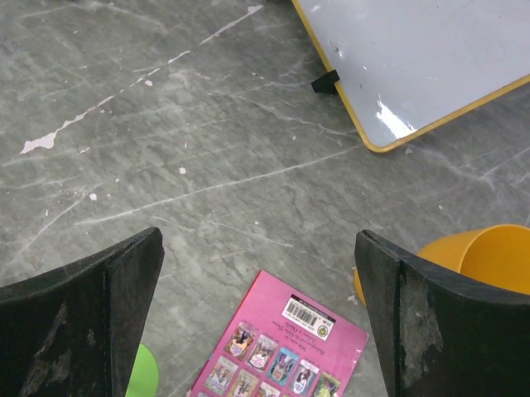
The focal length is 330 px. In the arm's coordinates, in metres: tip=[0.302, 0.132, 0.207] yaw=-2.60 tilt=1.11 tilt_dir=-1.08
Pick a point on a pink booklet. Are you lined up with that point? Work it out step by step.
Pink booklet: at (282, 346)
Going straight down, the gripper lands at: (246, 254)
Error right in the picture ≈ 0.038 m
Error up in the picture ≈ -0.090 m
Picture right, in the arm's axes = (cos(yaw), sin(yaw)) = (cos(-2.60), sin(-2.60)) = (-0.857, -0.516)
Picture up, in the arm's axes = (-sin(yaw), cos(yaw)) = (0.516, -0.857)
Move = error right × picture right + error up × picture up = 0.038 × (-0.857, -0.516) + (-0.090) × (0.516, -0.857) = (-0.079, 0.058) m
Goal = tip + move = (0.302, 0.132) + (-0.079, 0.058) = (0.223, 0.190) m
Length of the move = √((-0.079)² + 0.058²) = 0.098 m
Lined up (within 0.02 m)? 0.098 ≥ 0.02, so no
